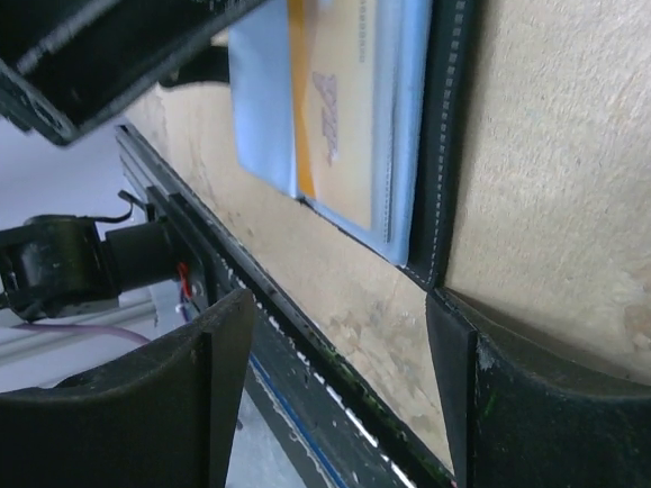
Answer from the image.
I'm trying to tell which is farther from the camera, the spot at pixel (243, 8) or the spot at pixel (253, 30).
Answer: It would be the spot at pixel (253, 30).
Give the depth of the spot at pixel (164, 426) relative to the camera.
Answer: 7.6 cm or so.
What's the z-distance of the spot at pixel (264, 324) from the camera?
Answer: Maybe 30.6 cm.
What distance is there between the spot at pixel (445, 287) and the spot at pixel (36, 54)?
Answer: The distance is about 14.2 cm.
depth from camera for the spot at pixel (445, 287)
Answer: Close to 14.5 cm.
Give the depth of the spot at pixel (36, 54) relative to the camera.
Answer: That's 13.1 cm.
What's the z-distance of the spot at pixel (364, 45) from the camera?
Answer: About 13.3 cm.
